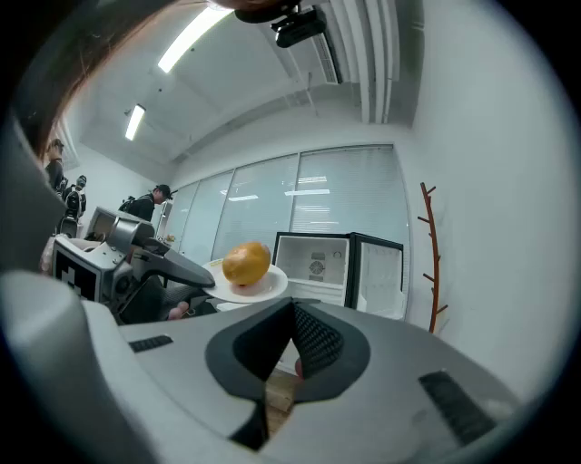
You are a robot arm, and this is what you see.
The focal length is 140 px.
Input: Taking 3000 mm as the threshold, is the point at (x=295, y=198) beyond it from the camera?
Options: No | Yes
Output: No
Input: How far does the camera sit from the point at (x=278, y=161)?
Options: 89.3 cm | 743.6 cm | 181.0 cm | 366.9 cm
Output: 181.0 cm
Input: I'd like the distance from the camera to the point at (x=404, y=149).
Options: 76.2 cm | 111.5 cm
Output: 111.5 cm
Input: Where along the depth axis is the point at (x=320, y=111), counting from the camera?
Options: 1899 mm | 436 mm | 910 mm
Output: 1899 mm
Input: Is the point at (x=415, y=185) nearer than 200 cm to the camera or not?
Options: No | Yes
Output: Yes
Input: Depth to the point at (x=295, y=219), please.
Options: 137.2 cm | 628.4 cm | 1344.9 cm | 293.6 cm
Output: 137.2 cm
